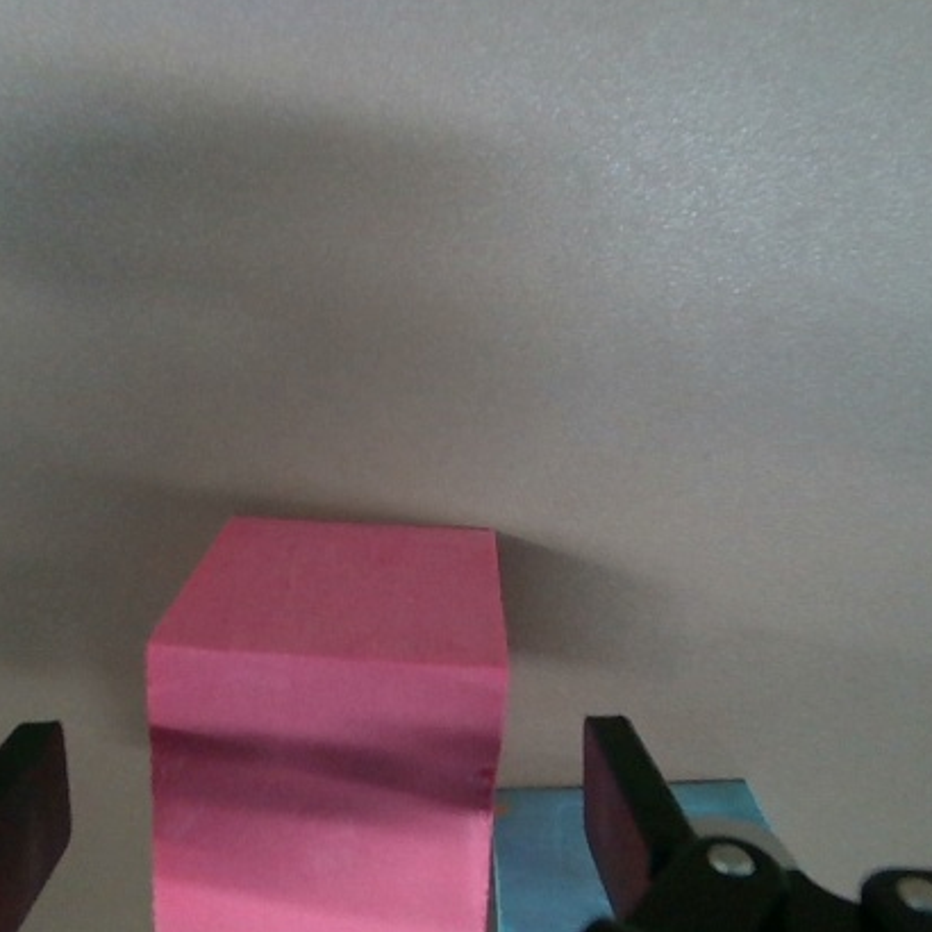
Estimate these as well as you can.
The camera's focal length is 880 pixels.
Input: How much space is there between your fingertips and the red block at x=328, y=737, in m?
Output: 0.021 m.
